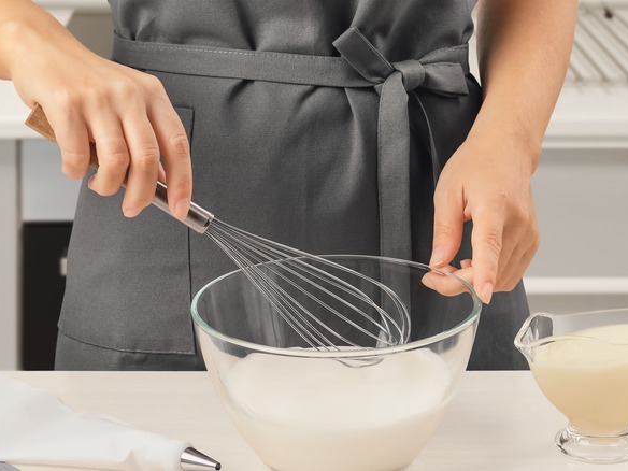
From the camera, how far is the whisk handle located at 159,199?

The whisk handle located at 159,199 is at a depth of 105.4cm.

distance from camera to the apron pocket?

The apron pocket lies at roughly 128.3cm from the camera.

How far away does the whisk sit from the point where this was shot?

In this image, the depth of the whisk is roughly 113.2cm.

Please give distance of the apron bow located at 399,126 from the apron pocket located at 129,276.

A straight line from the apron bow located at 399,126 to the apron pocket located at 129,276 would be 23.9cm long.

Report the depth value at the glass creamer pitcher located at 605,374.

In camera coordinates, the glass creamer pitcher located at 605,374 has a depth of 105.5cm.

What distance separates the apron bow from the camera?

From the viewpoint of this photo, the apron bow is 126.6cm away.

